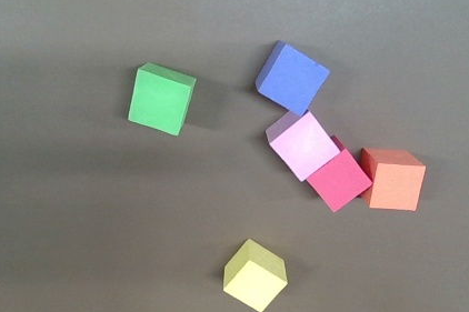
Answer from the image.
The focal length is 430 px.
In the picture, is moving to the orange block at x=395, y=170 from the centre a move towards or away from the left edge?
1) towards 2) away from
2
If the purple block at x=291, y=77 is towed to the left on screen, is it being pulled toward the green block at x=162, y=90?
1) yes 2) no
1
If tape were laid horizontally from the left edge of the picture, which would it reach only using more tape, the orange block at x=395, y=170 or the pink block at x=301, y=142?
1) the orange block 2) the pink block
1
Suppose a bug flipped the camera feed horizontally. Would the pink block at x=301, y=142 then show up to the right or left of the green block at x=162, y=90?
1) left 2) right
1
If each object's y is its pixel distance from the top edge of the image, which is farther from zero, the pink block at x=301, y=142 or the green block at x=162, y=90?
1) the green block 2) the pink block
2
